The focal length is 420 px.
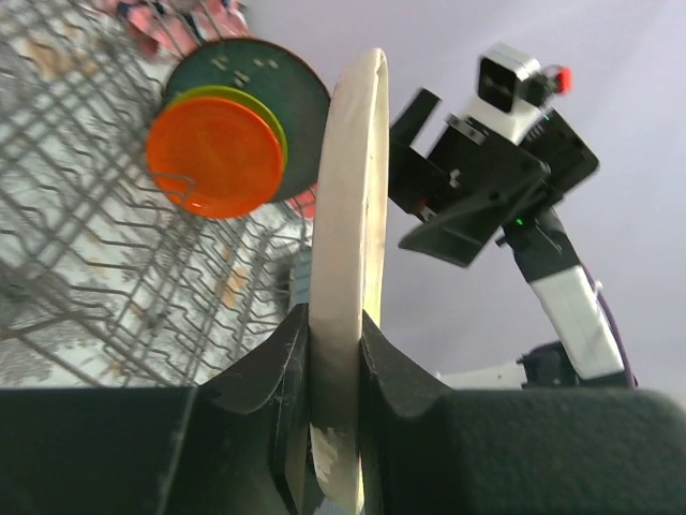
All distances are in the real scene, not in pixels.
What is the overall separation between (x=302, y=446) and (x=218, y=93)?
449mm

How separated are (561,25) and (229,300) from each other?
739 mm

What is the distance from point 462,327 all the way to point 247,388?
911 mm

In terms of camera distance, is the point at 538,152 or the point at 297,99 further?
the point at 297,99

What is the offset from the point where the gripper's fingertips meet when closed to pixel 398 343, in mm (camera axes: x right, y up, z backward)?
(149, -173, -828)

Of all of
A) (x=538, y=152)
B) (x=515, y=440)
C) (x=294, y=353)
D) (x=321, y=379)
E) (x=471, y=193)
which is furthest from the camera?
(x=538, y=152)

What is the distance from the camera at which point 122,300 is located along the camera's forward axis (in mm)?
408

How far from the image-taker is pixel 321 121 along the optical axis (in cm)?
51.2

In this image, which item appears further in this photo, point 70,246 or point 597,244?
point 597,244

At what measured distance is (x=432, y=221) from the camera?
0.312 metres

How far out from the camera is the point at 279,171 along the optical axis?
49.9cm

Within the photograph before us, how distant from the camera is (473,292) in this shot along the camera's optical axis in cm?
89.5

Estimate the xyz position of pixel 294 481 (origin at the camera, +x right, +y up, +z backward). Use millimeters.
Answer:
(-7, -41, -77)

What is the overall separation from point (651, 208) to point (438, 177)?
63.2 centimetres

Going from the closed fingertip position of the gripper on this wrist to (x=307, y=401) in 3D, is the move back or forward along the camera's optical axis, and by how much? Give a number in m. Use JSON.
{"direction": "back", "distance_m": 0.039}

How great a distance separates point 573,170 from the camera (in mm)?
394

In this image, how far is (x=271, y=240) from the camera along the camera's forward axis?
0.713m

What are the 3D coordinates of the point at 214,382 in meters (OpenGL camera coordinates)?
(-0.023, -0.023, -0.079)

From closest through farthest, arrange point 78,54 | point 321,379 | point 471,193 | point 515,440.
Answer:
point 515,440 < point 321,379 < point 471,193 < point 78,54

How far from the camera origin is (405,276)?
92.5 cm

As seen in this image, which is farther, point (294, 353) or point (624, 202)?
point (624, 202)

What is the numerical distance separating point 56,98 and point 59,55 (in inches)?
2.00

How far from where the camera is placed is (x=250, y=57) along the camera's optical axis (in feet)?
1.500

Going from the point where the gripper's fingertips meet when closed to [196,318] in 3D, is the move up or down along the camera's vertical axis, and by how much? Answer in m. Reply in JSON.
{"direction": "down", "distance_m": 0.049}

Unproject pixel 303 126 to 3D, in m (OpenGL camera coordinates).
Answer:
(-0.038, 0.167, -0.517)

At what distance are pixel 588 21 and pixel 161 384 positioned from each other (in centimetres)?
87.7

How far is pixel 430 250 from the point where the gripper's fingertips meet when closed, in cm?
19.3
